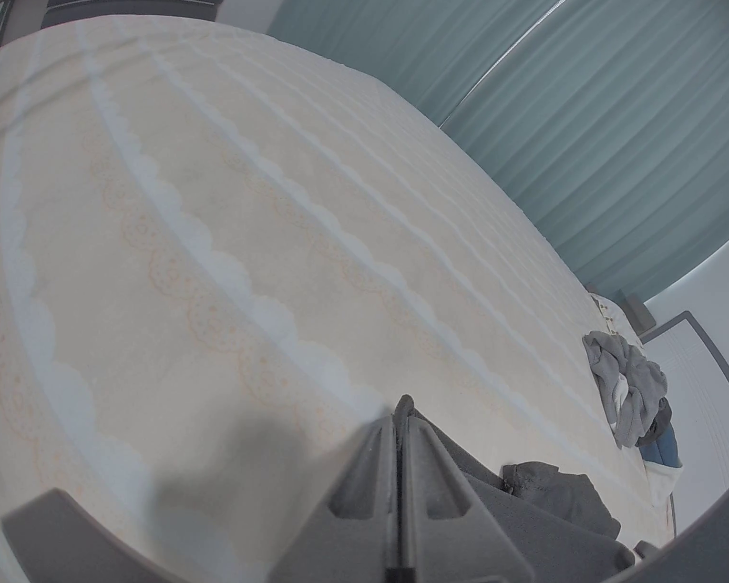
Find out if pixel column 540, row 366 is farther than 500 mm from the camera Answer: no
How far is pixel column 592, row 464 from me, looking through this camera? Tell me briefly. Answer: Depth: 163 mm.
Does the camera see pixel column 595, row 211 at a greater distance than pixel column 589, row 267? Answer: no
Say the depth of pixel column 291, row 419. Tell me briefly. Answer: Maybe 83 mm.
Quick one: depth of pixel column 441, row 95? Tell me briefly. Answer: About 1124 mm from the camera.
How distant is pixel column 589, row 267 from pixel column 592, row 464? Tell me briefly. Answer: About 1527 mm apart.
